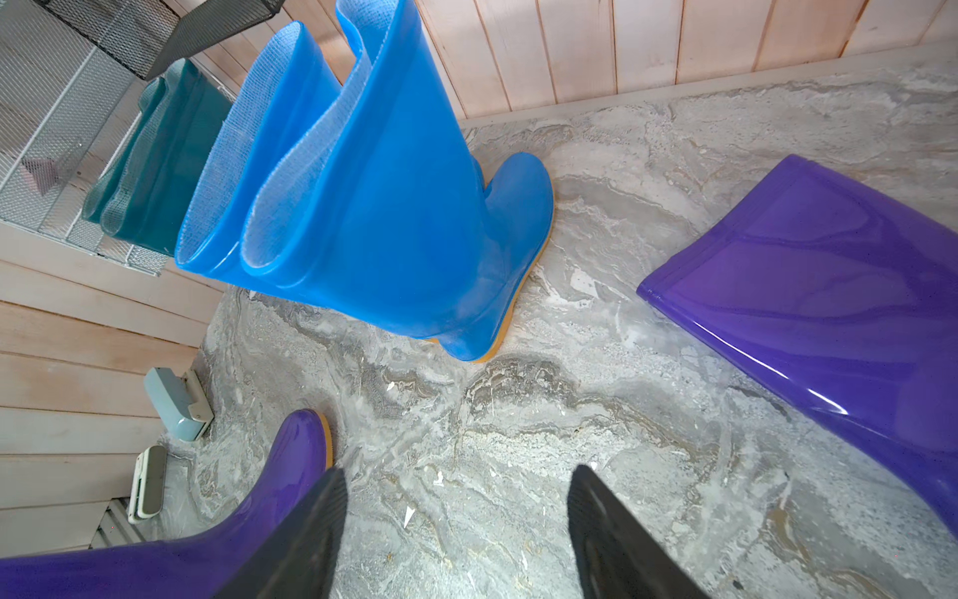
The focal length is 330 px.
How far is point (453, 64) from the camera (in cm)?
46.0
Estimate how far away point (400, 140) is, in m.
0.17
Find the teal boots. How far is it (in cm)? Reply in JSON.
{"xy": [166, 154], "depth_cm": 28.1}
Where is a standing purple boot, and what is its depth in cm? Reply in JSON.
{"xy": [269, 498], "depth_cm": 36.6}
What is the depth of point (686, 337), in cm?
29.3
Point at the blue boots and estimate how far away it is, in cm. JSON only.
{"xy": [363, 207], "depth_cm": 16.6}
